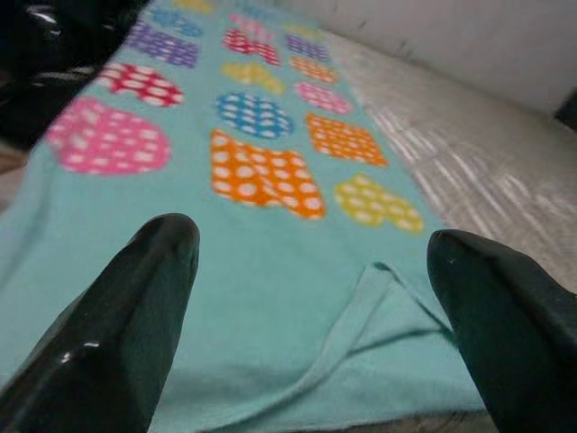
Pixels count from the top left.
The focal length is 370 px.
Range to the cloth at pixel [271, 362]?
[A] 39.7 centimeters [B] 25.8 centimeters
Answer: [B]
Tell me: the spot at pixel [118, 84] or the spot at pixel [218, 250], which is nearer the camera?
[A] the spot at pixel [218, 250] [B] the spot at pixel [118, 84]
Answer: [A]
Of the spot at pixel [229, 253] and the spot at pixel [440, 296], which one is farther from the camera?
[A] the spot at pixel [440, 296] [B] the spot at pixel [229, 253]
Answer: [B]
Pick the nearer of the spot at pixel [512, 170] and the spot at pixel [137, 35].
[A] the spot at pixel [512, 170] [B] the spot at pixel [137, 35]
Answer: [B]
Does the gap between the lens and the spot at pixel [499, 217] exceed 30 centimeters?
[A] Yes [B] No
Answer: [A]
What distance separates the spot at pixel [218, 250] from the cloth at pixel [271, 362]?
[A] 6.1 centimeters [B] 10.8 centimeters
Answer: [B]
